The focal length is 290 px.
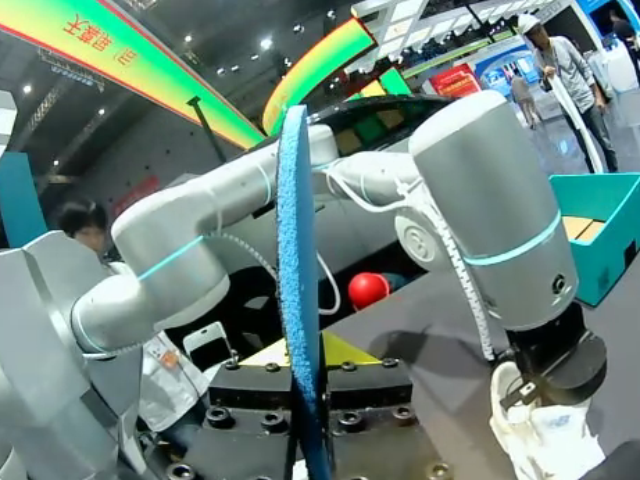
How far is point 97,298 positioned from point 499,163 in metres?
0.533

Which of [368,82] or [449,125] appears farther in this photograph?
[368,82]

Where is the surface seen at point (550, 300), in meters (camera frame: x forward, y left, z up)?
(0.177, -0.183, -0.049)

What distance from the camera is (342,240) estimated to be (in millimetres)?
2633

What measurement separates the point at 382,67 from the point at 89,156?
7.822m

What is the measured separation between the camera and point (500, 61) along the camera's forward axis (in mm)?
5746

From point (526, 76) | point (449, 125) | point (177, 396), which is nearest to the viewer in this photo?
point (449, 125)

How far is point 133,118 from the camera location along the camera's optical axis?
5306mm

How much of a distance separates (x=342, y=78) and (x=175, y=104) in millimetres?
4046

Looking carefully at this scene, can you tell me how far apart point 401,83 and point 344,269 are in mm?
5829

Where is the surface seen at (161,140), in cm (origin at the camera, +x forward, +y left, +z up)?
(574.7, 360.0, 225.1)

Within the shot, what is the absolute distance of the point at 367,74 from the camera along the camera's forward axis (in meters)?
6.632

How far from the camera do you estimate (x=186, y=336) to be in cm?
242.2

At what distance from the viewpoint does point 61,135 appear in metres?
3.995

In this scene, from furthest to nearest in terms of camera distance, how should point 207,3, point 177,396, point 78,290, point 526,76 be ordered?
point 526,76 > point 207,3 > point 177,396 > point 78,290

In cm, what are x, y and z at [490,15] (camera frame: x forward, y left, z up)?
(580.4, -529.2, 665.8)

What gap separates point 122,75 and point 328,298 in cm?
507.9

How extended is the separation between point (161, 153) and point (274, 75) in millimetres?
3444

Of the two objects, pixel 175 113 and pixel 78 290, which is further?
pixel 175 113

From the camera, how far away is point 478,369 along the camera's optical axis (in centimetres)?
46.8

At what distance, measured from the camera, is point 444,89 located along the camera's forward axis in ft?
20.558

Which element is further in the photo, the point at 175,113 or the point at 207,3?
the point at 175,113

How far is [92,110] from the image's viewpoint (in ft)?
13.717
